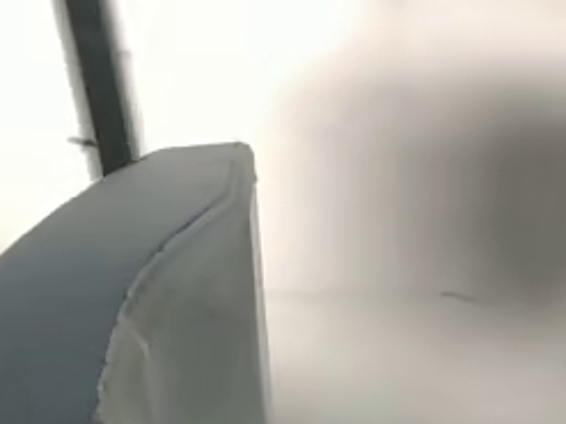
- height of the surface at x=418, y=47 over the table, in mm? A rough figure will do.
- 0 mm
